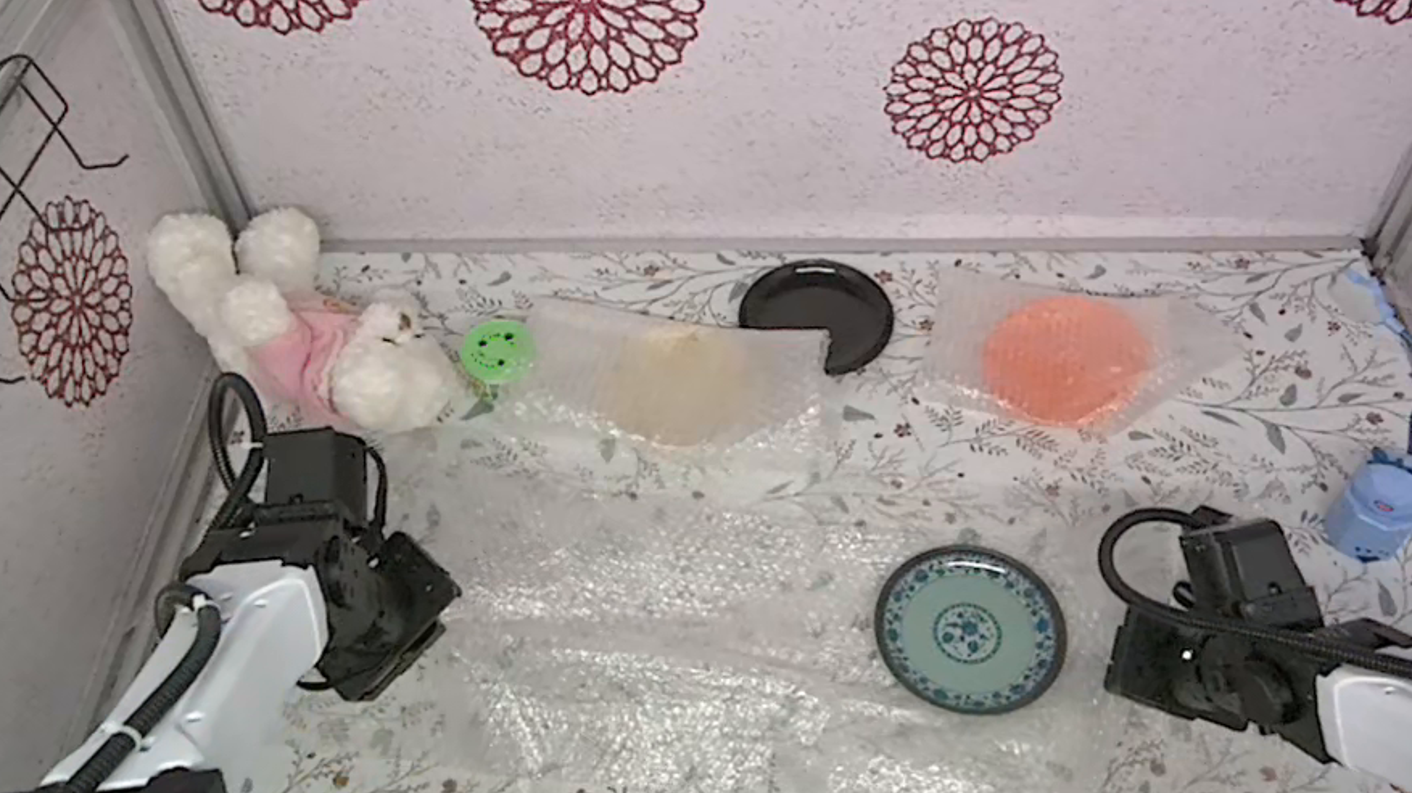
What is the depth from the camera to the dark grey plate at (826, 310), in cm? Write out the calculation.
Real span: about 14.1 cm
Opposite edges: (762, 278), (891, 343)
Apparent span = sqrt((891 - 762)^2 + (343 - 278)^2) = 144 px
Focal length: about 1200 px
Distance = focal length * real span / apparent span = 1200 * 14.1 / 144 = 117.5 cm
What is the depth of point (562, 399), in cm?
105.6
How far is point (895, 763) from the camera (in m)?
0.870
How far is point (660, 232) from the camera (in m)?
1.266
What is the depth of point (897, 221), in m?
1.262
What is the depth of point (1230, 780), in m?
0.886
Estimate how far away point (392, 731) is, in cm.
91.0
